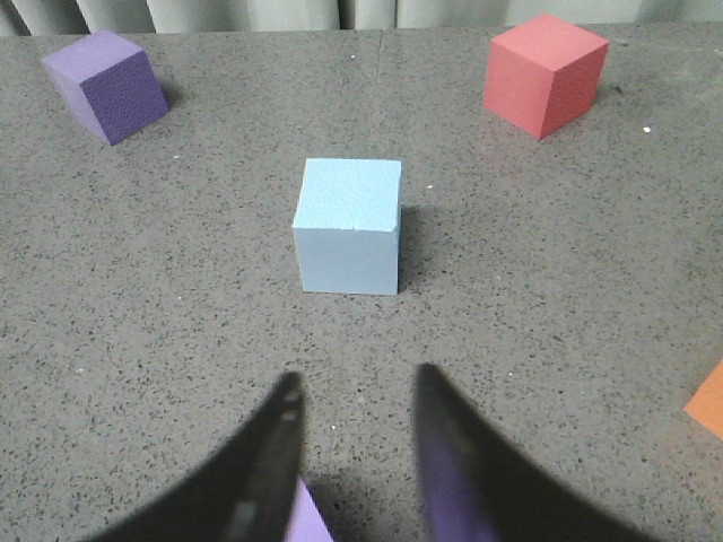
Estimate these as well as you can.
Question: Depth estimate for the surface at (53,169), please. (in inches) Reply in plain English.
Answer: The estimated depth of the surface at (53,169) from the camera is 17.6in.

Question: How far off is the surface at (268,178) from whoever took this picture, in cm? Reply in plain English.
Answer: The estimated depth of the surface at (268,178) from the camera is 42.6cm.

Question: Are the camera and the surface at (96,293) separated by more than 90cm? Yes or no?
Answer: No

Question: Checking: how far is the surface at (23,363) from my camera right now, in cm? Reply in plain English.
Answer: The surface at (23,363) has a depth from the camera of 33.5cm.

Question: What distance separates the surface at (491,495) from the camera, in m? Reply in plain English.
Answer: Measured from the camera, the surface at (491,495) is 0.070m away.

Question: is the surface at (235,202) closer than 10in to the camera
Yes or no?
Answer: No

